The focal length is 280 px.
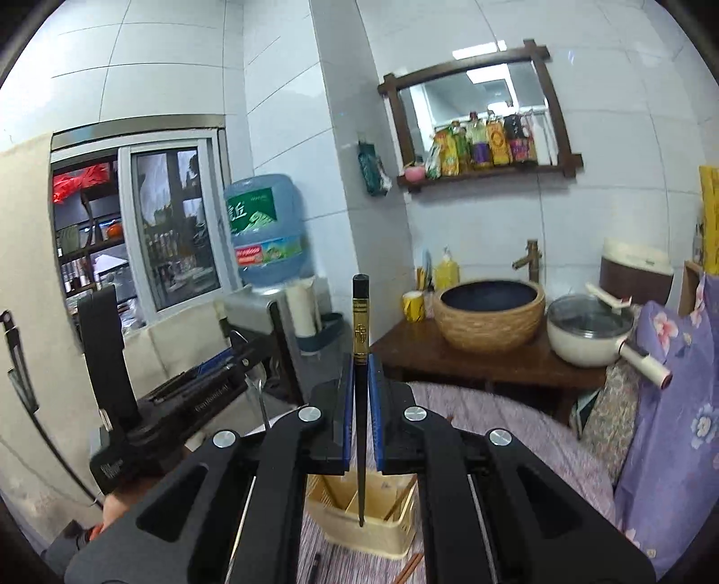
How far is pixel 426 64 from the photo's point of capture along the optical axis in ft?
2.90

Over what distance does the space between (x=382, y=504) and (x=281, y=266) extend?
79.4 cm

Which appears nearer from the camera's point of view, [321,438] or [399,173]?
[321,438]

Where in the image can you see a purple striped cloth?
(516, 431)

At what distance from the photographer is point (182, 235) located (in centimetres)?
95.5

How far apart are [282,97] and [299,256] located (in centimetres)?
67.5

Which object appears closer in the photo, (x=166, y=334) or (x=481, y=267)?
(x=166, y=334)

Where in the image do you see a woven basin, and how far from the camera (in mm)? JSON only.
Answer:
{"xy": [489, 314], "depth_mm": 687}

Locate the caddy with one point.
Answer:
(359, 526)

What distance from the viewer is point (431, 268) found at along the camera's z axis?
1.18 m

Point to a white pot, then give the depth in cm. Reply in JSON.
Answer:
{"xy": [589, 332], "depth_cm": 49.6}

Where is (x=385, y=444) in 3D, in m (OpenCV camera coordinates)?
(0.007, 0.044, 0.070)

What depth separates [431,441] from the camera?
6.6 centimetres

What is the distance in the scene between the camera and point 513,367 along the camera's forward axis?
2.144 ft

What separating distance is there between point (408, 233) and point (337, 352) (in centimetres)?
60.1

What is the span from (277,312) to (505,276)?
876mm

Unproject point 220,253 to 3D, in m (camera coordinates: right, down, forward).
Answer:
(-0.587, -0.155, 1.049)

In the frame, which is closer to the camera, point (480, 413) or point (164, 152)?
point (480, 413)

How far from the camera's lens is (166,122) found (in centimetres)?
74.9

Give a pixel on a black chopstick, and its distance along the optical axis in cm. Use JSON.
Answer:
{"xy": [360, 314], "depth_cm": 10.7}

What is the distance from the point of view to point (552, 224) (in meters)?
0.84

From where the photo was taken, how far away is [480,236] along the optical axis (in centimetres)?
103.2
